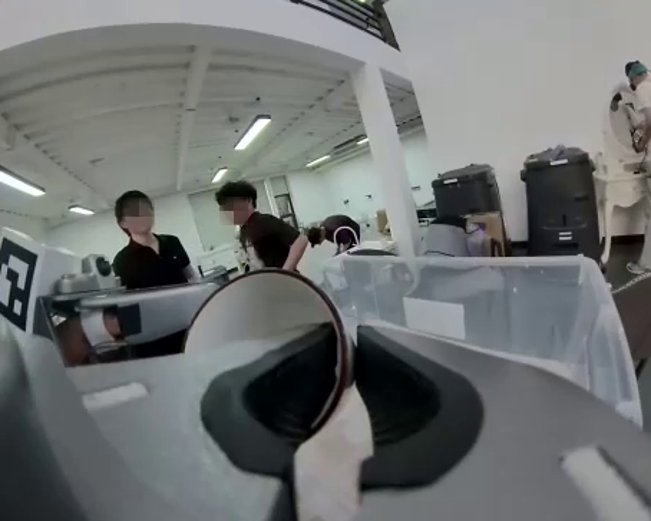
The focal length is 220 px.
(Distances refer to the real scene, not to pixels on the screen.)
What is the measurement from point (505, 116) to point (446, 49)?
43.06 inches

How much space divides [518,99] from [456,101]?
0.71 meters

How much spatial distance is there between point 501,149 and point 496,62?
3.238ft

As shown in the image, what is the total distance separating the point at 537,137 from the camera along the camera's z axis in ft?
4.42

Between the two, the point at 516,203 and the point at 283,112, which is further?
the point at 283,112

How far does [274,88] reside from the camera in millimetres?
2098

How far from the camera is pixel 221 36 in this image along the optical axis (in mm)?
890

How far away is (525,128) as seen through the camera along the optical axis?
1.39m

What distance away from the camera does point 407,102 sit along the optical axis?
3.29 m

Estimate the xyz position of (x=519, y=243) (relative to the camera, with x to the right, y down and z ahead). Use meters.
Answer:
(2.218, -0.107, 1.931)

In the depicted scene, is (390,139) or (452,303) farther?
(390,139)

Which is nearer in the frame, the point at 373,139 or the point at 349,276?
the point at 349,276

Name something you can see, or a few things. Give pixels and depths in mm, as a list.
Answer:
- bin (496,303): 350 mm

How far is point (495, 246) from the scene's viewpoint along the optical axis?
1107 millimetres

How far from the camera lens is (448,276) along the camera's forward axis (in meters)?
0.42

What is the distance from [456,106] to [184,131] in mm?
3395

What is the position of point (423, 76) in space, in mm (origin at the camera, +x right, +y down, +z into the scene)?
(1213, -2259, 1918)

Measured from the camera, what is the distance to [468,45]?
1.34 metres
